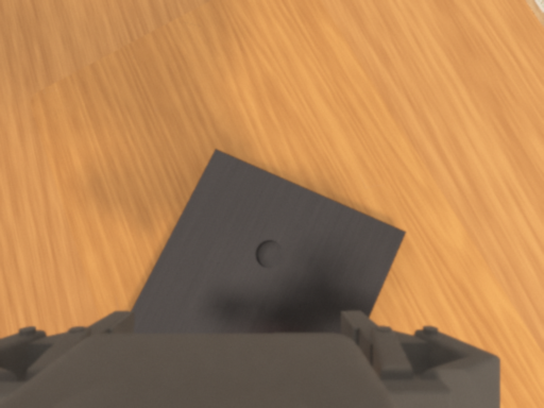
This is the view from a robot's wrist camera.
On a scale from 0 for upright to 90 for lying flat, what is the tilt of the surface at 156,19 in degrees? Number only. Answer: 90
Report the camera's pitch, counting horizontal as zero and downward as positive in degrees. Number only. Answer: 76
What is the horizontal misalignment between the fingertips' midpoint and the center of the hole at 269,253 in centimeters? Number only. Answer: 3.4
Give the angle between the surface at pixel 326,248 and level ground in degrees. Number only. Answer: 0
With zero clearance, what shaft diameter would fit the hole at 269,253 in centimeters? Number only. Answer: 1.6
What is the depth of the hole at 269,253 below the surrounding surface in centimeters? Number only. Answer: 0.9
